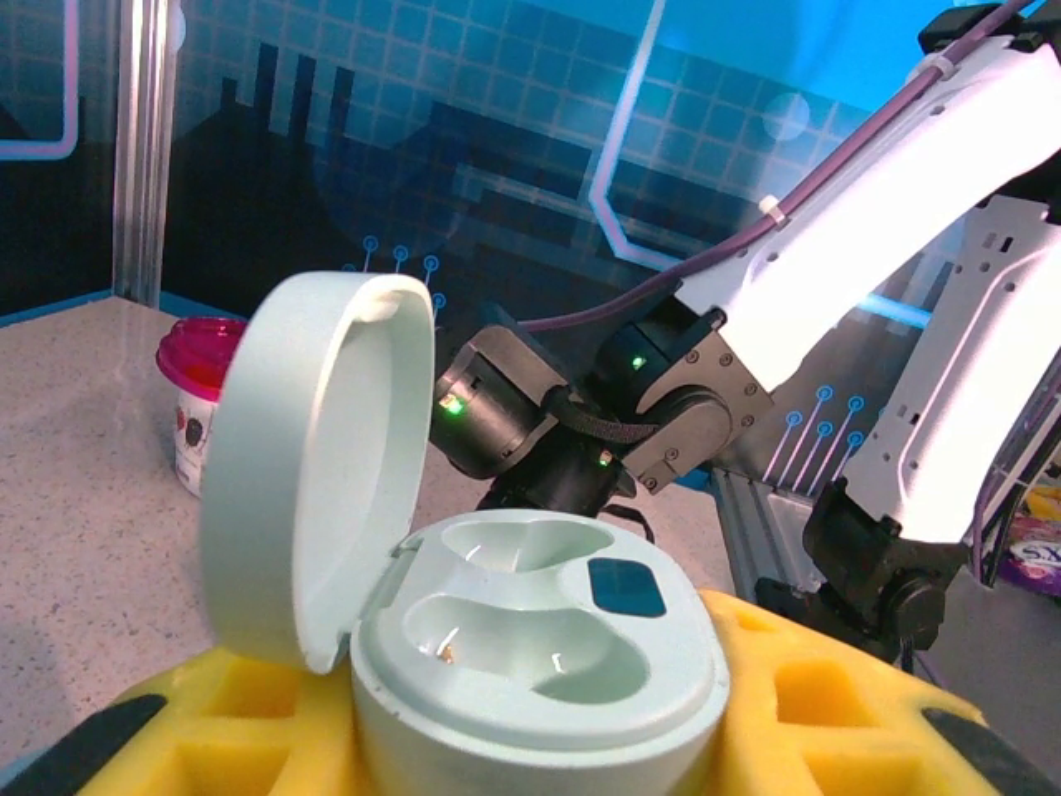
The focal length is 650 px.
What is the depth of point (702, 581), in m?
0.540
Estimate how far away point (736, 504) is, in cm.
68.3
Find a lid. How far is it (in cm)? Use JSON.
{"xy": [300, 455], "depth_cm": 4.8}
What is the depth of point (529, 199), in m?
0.690
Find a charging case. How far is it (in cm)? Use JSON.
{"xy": [536, 654], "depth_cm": 6.3}
